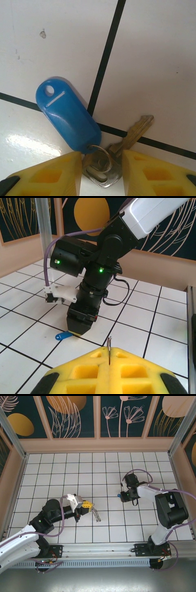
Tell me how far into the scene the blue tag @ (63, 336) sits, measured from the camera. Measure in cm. 41.3
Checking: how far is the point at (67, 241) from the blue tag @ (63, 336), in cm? 23.4
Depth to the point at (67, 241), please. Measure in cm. 29.7
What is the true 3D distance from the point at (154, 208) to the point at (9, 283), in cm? 57.4
